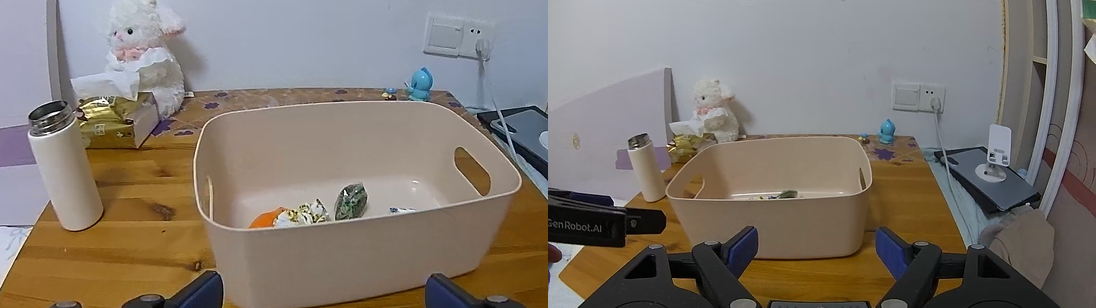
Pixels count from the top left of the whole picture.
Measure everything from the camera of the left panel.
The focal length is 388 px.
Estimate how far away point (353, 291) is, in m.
0.34
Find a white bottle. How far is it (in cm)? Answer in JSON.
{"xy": [65, 168], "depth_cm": 36.3}
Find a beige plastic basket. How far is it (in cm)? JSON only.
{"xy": [366, 262], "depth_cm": 31.0}
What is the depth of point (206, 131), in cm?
38.7
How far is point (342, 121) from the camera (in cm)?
45.8
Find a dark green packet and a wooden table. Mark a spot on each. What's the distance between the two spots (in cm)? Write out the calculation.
Dark green packet: pixel (351, 201), depth: about 43.2 cm
Wooden table: pixel (128, 262), depth: about 38.1 cm
Offset in the image plane: about 25.5 cm
Depth offset = 43.2 - 38.1 = 5.1 cm
Distance = sqrt(offset in the image plane^2 + depth offset^2) = sqrt(25.5^2 + 5.1^2) = 26.0 cm
